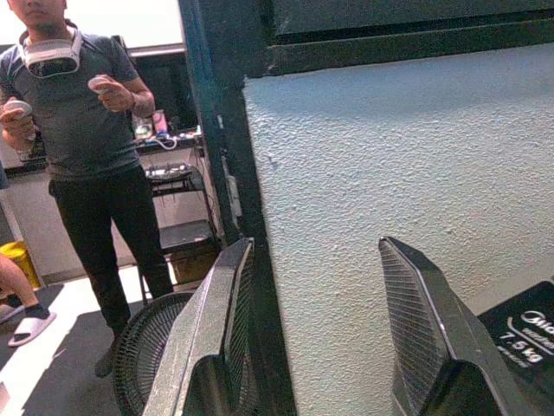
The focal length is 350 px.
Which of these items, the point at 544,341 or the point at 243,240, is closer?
the point at 243,240

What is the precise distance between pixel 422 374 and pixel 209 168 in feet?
0.93

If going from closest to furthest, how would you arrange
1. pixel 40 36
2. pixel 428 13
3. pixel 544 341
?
pixel 544 341 → pixel 428 13 → pixel 40 36

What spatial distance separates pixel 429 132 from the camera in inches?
14.20

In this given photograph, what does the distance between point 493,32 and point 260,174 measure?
0.28 metres

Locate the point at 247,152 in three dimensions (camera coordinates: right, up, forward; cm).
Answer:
(-2.6, 4.8, 30.9)

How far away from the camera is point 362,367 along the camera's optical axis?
42.7 centimetres

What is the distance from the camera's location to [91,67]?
113.7cm

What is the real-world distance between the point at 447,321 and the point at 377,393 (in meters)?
0.44

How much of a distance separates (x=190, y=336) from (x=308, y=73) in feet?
0.91

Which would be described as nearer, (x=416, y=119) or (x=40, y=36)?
(x=416, y=119)

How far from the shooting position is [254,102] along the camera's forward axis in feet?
0.98

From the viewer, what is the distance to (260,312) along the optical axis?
0.37m

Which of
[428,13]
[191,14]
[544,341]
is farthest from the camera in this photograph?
[428,13]

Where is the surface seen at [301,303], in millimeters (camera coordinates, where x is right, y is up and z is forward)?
(27, -105, 374)

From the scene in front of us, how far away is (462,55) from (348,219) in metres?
0.20

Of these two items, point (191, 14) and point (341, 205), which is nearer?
point (191, 14)

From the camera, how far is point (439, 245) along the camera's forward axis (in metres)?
0.40

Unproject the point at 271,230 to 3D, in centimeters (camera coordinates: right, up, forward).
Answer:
(-0.5, -2.3, 33.6)

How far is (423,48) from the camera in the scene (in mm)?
333

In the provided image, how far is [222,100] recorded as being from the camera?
11.46 inches

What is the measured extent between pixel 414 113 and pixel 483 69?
0.303ft

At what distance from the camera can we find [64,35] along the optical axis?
1.06 metres
